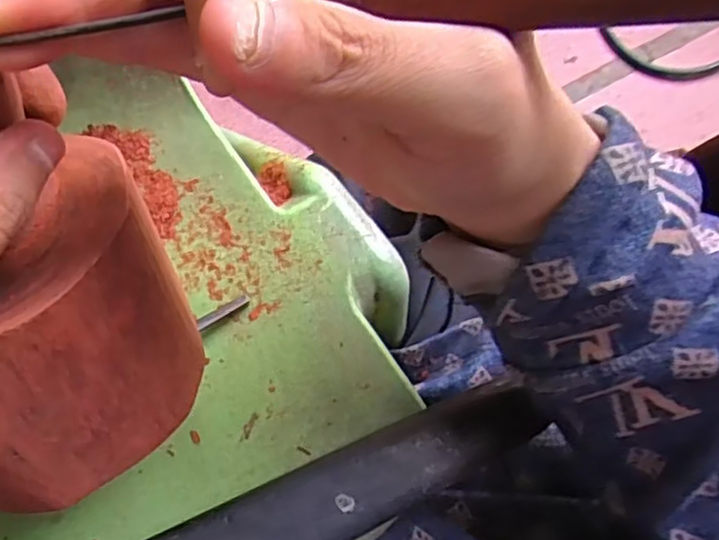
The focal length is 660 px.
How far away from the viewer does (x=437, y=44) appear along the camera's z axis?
5.22 inches

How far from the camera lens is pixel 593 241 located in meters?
0.18

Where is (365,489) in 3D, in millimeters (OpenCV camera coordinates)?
(0, 80, 247)

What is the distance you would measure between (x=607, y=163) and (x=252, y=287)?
15.1 centimetres

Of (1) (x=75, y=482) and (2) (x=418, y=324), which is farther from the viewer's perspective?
(2) (x=418, y=324)

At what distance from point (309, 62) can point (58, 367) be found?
108mm

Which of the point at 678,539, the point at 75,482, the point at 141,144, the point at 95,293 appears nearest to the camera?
the point at 95,293

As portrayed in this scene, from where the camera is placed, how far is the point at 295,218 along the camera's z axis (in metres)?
0.30

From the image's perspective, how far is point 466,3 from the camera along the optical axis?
0.14 m

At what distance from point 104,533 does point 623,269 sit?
0.20 meters

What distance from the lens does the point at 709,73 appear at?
67.0 centimetres

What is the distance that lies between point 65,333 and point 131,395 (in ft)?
0.11

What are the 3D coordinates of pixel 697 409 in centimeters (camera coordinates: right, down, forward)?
(9.3, 4.1, 21.9)

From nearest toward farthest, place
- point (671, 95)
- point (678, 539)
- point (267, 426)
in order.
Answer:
point (678, 539)
point (267, 426)
point (671, 95)

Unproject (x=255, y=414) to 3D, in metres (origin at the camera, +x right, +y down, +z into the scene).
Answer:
(-0.044, 0.061, 0.273)

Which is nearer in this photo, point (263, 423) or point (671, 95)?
point (263, 423)

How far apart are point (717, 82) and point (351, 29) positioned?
2.071 ft

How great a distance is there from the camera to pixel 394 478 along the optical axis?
0.25 metres

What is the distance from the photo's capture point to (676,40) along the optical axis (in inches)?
26.61

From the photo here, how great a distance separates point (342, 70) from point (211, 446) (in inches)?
7.35

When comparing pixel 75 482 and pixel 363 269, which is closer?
pixel 75 482

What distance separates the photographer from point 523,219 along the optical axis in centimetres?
19.3

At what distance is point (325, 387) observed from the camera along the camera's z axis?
280mm
